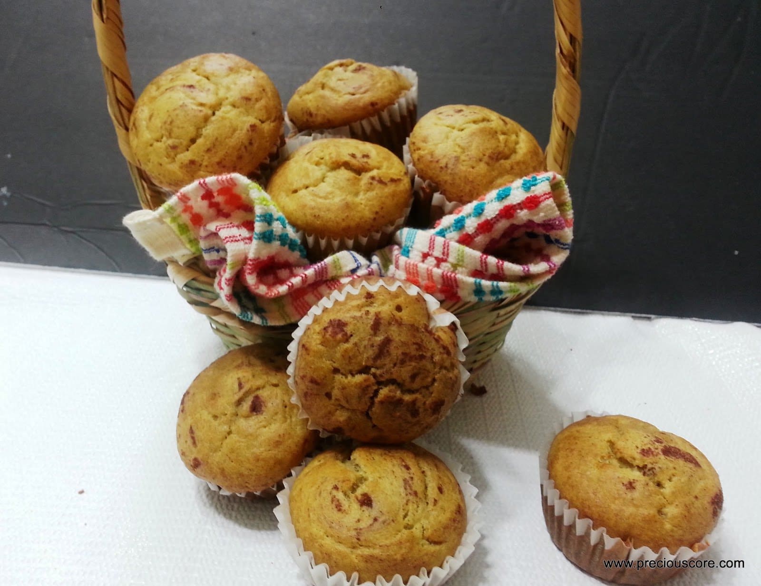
1. Measured side to side, is the muffin leaning on basket @ <376, 362> larger than 4 centimeters?
Yes.
2. I'm about to grab the muffin @ <378, 510>. How wide is it? In centimeters, please.
7.0
3. How wide should I open the fingers to get around the white paper cupcake liner @ <356, 290>? In centimeters, please.
7.0
